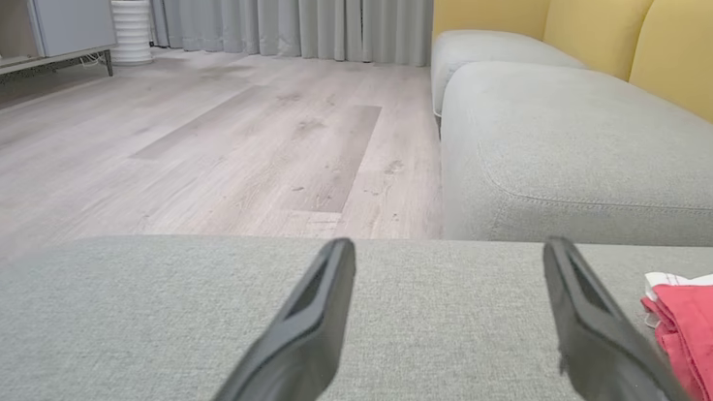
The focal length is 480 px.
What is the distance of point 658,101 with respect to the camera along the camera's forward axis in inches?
39.87

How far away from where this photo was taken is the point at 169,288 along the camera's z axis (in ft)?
1.124

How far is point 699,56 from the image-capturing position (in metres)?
1.036

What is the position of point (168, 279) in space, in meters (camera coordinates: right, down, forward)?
(-0.128, 0.055, 0.354)

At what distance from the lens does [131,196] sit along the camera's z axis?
137.5 cm

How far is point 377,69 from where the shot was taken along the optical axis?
3317 millimetres

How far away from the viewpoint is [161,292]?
338 millimetres

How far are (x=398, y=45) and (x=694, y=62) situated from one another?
263.7cm

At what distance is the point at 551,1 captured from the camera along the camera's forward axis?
7.978 feet

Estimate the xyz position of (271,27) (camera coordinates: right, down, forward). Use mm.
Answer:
(-589, -1241, 3593)

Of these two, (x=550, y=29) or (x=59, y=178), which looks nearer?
(x=59, y=178)

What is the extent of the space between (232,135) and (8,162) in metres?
0.653

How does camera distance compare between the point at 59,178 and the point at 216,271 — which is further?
the point at 59,178

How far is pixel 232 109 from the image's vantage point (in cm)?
220.7

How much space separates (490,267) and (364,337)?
126 mm

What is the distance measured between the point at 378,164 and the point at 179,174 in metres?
0.599

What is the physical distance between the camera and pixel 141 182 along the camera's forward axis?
146.1 centimetres

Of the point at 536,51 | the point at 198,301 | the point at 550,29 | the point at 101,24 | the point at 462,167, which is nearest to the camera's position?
the point at 198,301

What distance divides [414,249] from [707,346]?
227 millimetres

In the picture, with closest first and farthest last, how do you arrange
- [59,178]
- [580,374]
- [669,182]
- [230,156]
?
1. [580,374]
2. [669,182]
3. [59,178]
4. [230,156]

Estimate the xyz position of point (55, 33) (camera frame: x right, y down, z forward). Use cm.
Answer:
(-130.6, -73.5, 233.1)

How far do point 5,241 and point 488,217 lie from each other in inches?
42.79

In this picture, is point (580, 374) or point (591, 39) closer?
point (580, 374)
